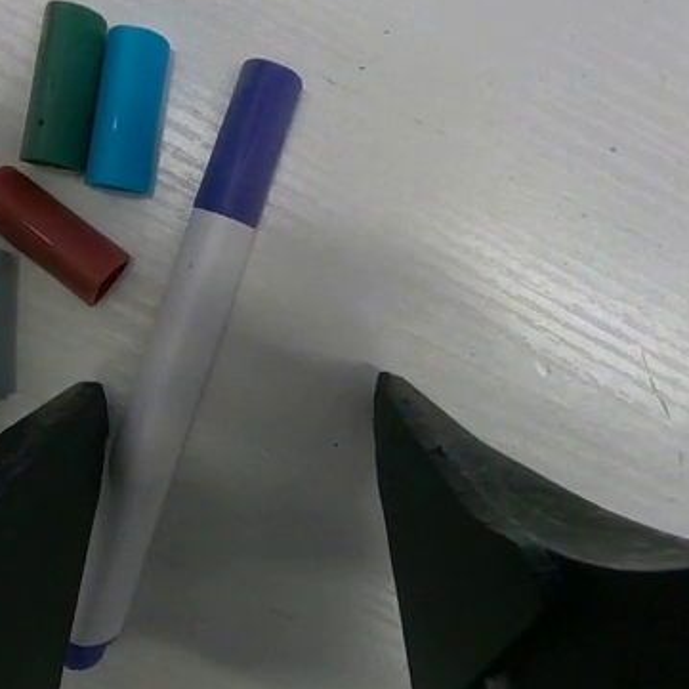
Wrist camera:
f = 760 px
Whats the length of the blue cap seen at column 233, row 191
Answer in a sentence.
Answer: Based on the photo, the length of the blue cap seen at column 233, row 191 is estimated at 3.0 cm.
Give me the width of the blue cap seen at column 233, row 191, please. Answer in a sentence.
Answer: The blue cap seen at column 233, row 191 is approximately 1.2 cm in width.
